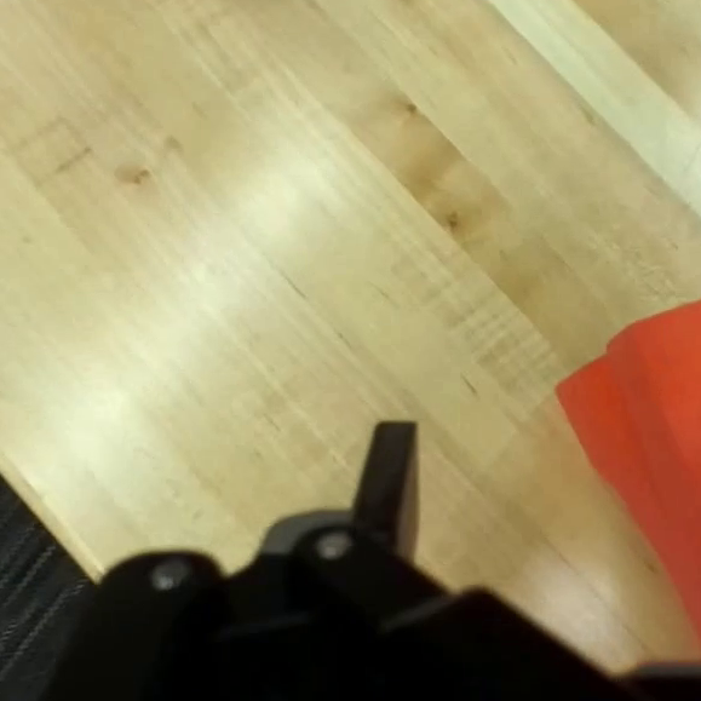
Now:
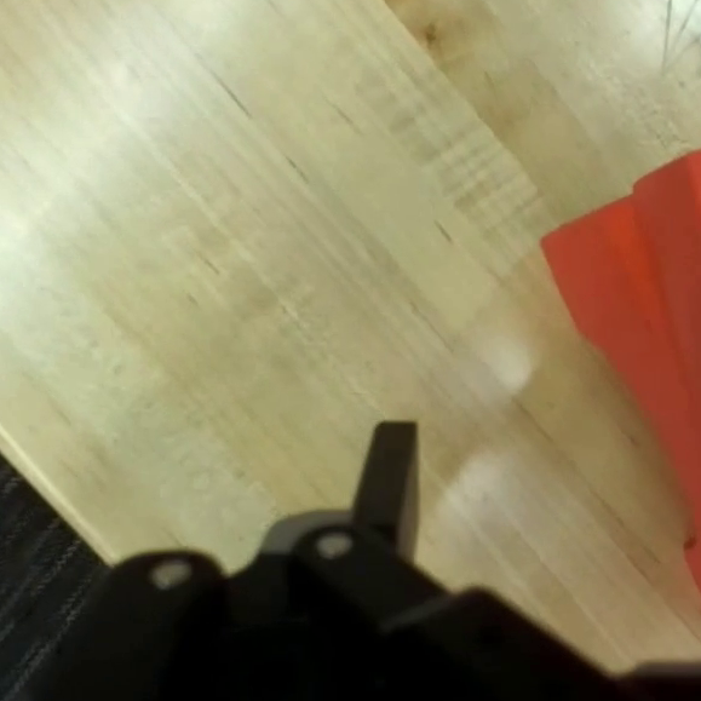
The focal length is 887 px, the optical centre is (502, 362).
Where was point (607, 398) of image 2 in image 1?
[623, 529]
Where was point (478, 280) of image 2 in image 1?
[502, 426]
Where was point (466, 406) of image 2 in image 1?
[494, 538]
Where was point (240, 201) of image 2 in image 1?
[297, 369]
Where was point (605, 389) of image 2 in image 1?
[621, 520]
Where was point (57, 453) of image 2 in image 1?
hidden
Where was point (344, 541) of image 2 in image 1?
on the gripper
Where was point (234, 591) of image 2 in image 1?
on the gripper
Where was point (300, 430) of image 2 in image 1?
hidden
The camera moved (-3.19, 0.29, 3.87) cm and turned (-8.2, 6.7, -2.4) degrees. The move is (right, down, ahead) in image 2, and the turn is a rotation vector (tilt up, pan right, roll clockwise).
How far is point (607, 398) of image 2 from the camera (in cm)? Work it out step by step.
Same point in image 1: (623, 529)
Lens distortion: small
With the camera's turn undone = (623, 529) rotated by (8.2, -6.7, 2.4) degrees = (513, 402)
Disparity in x = 513 − 607 = -94 px
Pixels from centre = 513 − 502 = 11 px
Depth = (focal length × move right − pixels from centre × move ahead) / disparity = (887 × (-3.19) − 11 × 3.87) / (-94) = (-2829.53 − 42.57) / (-94) = -2872.1 / (-94) = 30.6 cm
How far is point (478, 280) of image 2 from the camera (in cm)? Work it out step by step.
Same point in image 1: (502, 426)
Lens distortion: small
With the camera's turn undone = (502, 426) rotated by (8.2, -6.7, 2.4) degrees = (398, 296)
Disparity in x = 398 − 478 = -80 px
Pixels from centre = 398 − 502 = -104 px
Depth = (focal length × move right − pixels from centre × move ahead) / disparity = (887 × (-3.19) − (-104) × 3.87) / (-80) = (-2829.53 − (-402.48)) / (-80) = -2427.05 / (-80) = 30.3 cm
